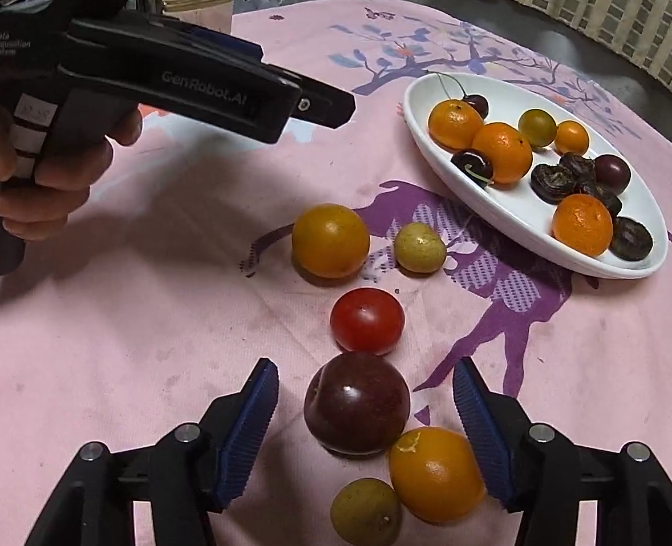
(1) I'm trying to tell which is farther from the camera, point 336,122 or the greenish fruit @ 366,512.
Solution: The more distant is point 336,122.
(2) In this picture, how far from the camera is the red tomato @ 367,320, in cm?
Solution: The camera is 13.9 cm from the red tomato @ 367,320.
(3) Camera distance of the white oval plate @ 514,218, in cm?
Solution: Approximately 16.6 cm.
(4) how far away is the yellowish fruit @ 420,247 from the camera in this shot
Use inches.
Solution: Around 6.7 in.
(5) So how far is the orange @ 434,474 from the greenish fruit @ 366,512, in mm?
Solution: I get 26 mm.
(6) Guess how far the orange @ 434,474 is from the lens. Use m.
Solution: Depth: 0.098 m.
